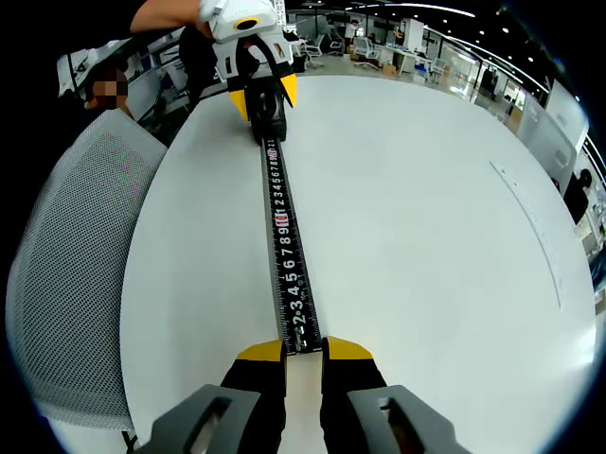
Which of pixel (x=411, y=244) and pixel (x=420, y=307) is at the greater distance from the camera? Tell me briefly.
Given pixel (x=411, y=244) and pixel (x=420, y=307), the farther one from the lens is pixel (x=411, y=244).
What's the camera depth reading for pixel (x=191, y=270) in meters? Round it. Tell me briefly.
Pixel (x=191, y=270) sits 0.15 m from the camera.
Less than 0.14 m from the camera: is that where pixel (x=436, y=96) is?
no
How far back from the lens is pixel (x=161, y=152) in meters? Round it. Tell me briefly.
In this image, the depth of pixel (x=161, y=152) is roughly 0.28 m.
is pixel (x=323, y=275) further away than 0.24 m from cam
no
